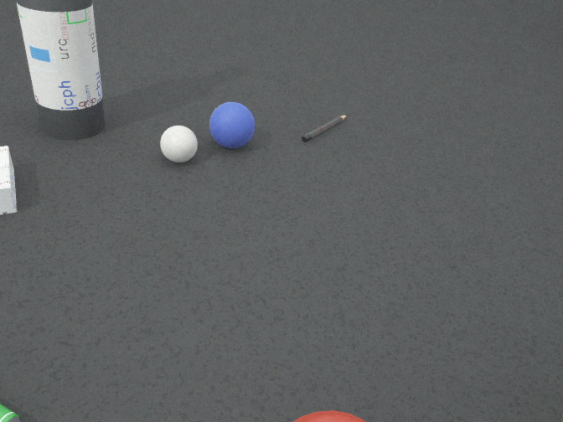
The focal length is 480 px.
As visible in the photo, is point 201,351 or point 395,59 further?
point 395,59

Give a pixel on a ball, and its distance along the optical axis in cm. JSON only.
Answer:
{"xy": [178, 144], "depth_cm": 54.7}

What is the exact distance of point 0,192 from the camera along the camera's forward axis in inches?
17.69

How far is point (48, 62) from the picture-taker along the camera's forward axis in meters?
0.53

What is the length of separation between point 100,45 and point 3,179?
1.554 feet

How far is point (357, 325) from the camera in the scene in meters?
0.41

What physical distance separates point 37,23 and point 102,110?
4.99 inches

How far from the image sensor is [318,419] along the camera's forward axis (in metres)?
0.26

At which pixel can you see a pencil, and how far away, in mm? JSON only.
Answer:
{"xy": [322, 128], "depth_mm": 676}

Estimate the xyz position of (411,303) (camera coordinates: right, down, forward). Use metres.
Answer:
(0.117, 0.083, 0.435)

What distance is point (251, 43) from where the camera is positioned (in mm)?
957

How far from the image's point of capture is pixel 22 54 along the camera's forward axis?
0.78 meters

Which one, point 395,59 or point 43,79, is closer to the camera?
point 43,79

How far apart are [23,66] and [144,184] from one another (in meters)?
0.38

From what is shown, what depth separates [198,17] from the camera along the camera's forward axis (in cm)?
105.5

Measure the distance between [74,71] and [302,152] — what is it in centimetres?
28.7

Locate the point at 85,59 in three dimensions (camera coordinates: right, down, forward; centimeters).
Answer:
(-22.0, -17.1, 54.4)

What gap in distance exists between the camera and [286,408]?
13.31 inches
